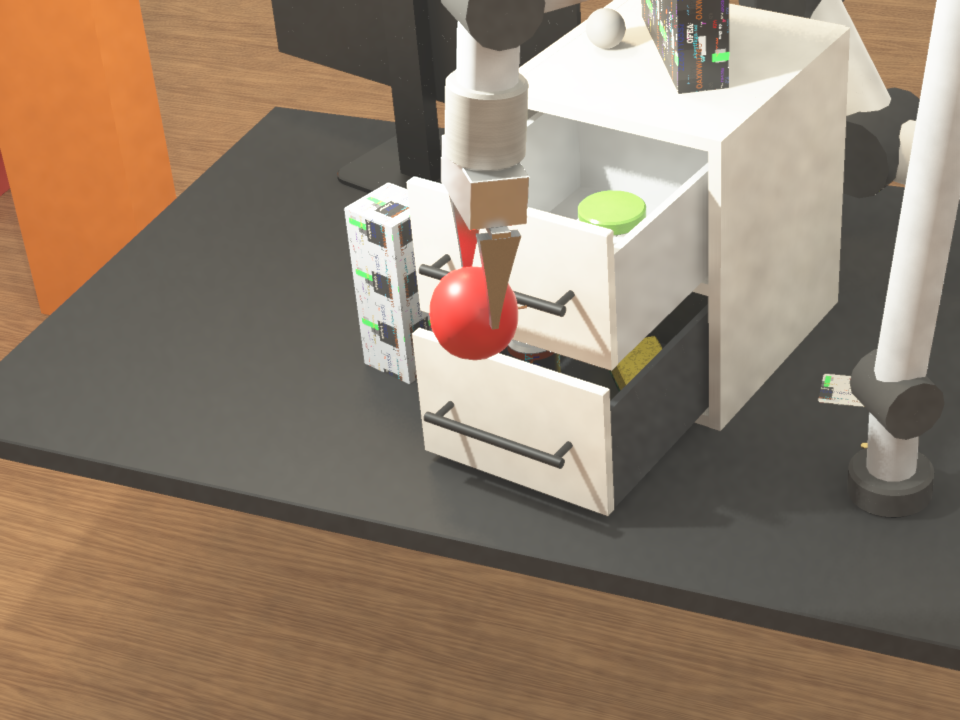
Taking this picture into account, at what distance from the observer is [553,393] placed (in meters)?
1.77

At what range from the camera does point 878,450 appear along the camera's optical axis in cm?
178.6

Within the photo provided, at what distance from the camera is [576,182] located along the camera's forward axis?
202.6 cm

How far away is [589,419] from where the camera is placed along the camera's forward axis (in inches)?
69.33

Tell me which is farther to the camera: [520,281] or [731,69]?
[731,69]

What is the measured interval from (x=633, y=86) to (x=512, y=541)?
0.48 metres

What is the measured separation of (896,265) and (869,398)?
0.14 m

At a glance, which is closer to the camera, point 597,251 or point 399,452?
point 597,251

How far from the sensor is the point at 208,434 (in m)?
2.01

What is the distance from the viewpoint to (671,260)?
70.22 inches

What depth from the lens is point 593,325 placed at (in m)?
1.72

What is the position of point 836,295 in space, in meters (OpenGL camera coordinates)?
(0.418, 0.076, -2.129)

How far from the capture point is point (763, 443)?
75.68 inches

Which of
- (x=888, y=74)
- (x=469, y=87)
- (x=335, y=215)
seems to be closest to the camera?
(x=469, y=87)

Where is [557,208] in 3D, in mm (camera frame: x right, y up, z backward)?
(85, 167, -1998)

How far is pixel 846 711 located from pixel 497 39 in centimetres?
146.7

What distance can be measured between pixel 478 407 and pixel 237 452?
0.30m
